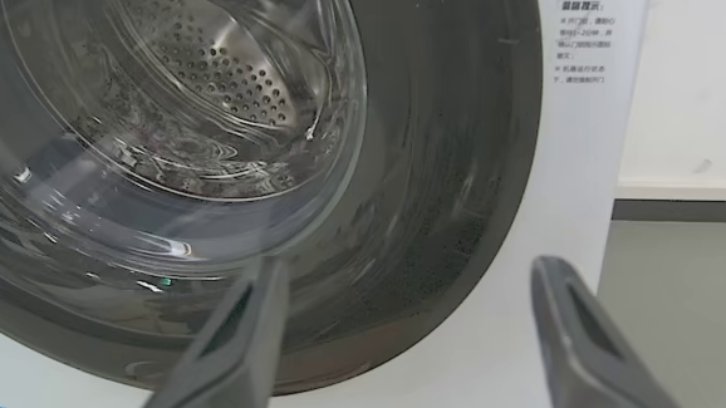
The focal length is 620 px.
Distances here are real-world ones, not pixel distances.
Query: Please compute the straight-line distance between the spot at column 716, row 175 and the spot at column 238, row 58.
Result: roughly 0.878 m
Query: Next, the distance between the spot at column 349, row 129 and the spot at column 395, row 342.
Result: roughly 0.146 m
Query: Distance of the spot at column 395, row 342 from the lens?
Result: roughly 0.420 m
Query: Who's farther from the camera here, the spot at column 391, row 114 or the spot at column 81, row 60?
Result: the spot at column 81, row 60
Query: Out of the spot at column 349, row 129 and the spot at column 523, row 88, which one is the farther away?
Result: the spot at column 349, row 129
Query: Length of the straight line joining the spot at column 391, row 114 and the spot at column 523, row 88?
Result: roughly 0.080 m
